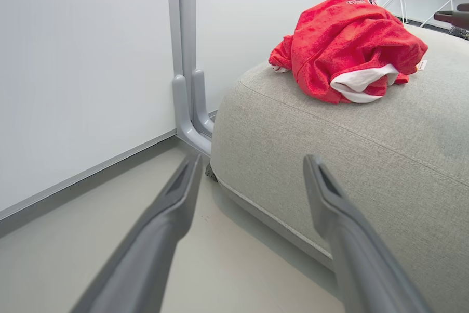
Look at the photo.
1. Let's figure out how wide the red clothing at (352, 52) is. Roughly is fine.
My estimate is 18 cm.
